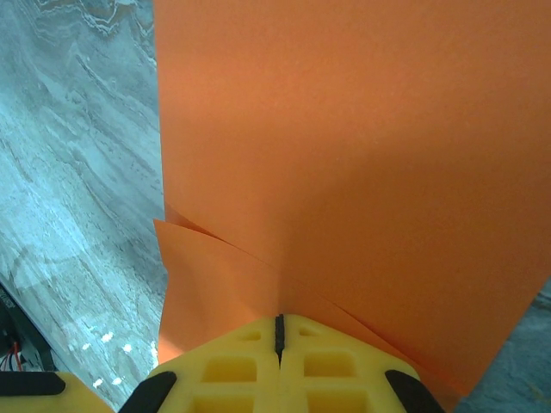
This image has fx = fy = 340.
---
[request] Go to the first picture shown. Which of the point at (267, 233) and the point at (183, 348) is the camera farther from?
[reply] point at (183, 348)
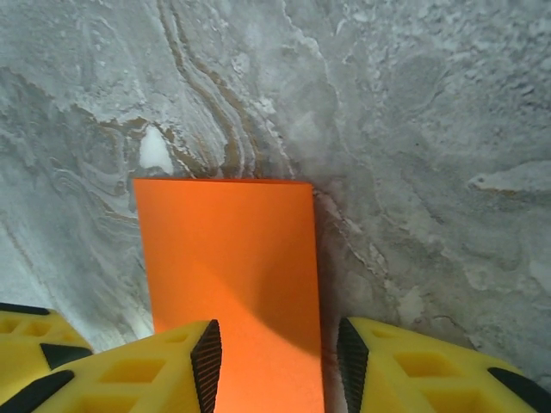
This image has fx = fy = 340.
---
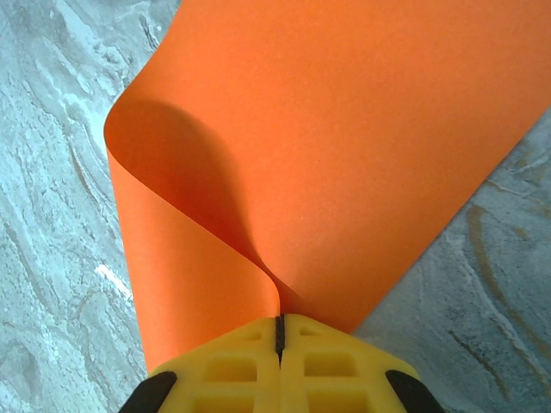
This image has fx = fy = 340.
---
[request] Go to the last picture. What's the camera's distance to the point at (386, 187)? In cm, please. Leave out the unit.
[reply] 7.9
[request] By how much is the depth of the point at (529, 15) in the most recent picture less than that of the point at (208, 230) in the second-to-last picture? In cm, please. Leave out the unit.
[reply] 5.1
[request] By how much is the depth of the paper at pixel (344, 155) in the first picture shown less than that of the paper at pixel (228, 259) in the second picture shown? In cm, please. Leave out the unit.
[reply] 4.5
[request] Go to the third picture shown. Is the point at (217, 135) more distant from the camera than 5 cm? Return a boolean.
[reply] True
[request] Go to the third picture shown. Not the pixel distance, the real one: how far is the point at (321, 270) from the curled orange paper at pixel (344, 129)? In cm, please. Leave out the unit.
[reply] 3.7
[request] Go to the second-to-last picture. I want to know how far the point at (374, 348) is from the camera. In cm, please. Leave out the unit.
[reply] 7.1
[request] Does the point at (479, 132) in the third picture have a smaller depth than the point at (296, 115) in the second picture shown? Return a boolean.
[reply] True
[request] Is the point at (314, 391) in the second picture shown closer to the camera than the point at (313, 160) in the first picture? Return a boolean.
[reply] False
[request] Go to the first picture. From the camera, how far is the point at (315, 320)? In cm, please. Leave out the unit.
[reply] 8.7
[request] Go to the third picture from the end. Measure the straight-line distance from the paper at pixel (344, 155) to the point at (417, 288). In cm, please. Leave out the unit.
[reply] 3.0
